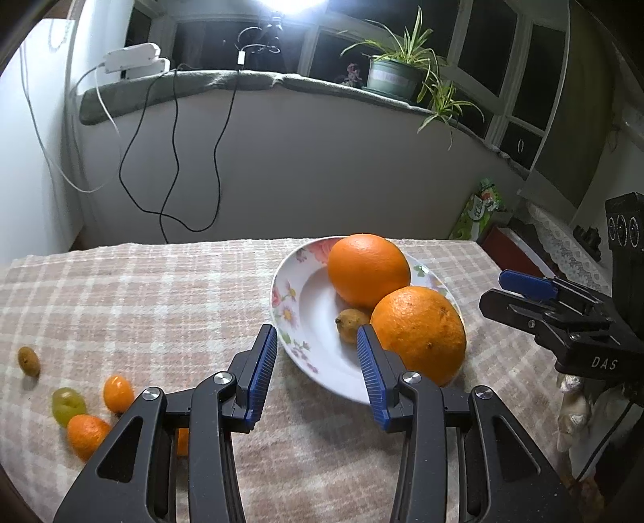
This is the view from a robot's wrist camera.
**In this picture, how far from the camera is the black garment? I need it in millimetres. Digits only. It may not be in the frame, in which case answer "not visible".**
not visible

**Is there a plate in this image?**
yes

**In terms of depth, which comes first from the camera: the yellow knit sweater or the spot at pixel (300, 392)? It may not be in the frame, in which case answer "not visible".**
not visible

